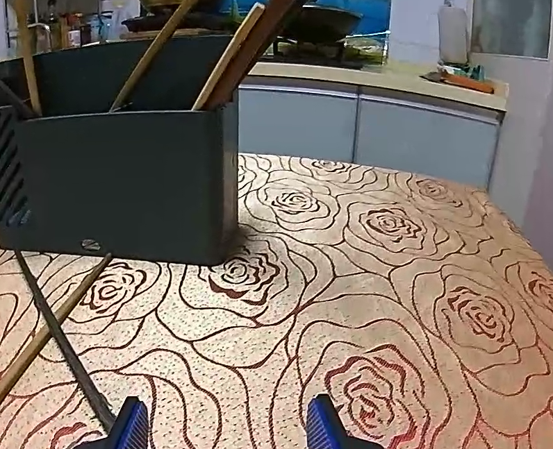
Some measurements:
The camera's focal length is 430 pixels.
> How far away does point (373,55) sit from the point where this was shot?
Roughly 151.0 centimetres
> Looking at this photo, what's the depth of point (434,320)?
Roughly 26.5 centimetres
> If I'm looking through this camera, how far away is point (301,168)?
Roughly 54.1 centimetres
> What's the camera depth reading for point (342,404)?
Roughly 19.6 centimetres
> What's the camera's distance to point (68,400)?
Roughly 18.0 centimetres
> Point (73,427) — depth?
Roughly 16.6 centimetres
